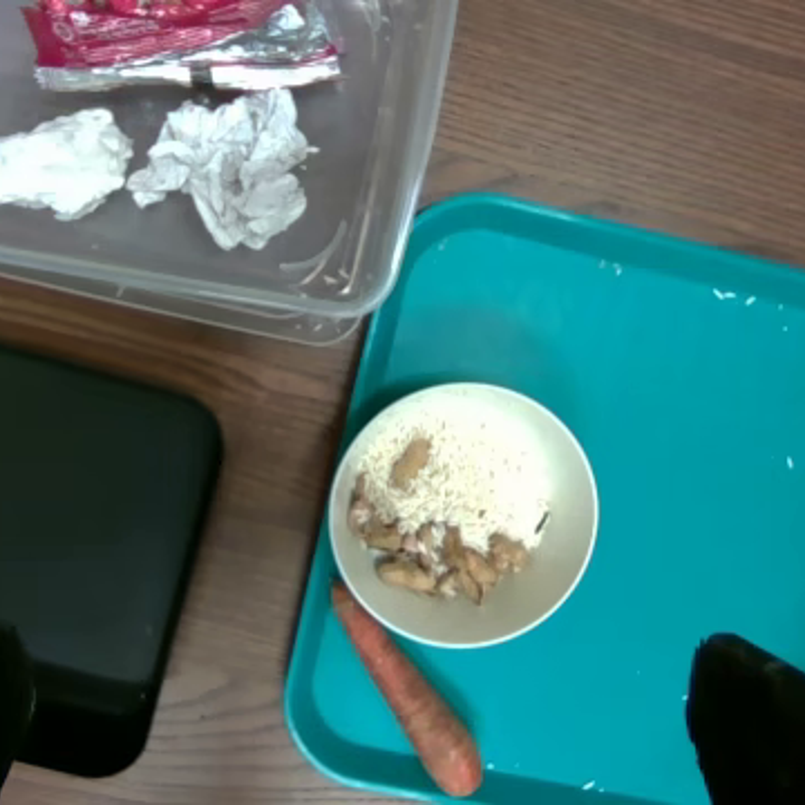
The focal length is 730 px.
Horizontally, is the gripper to the left or right of the orange carrot in the frame? Answer: left
To get to the orange carrot in this view, which way must the red-and-silver foil wrapper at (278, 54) slide, left or right? Answer: right
In the image, going from the orange carrot to the red-and-silver foil wrapper, is the direction up or down? Answer: up
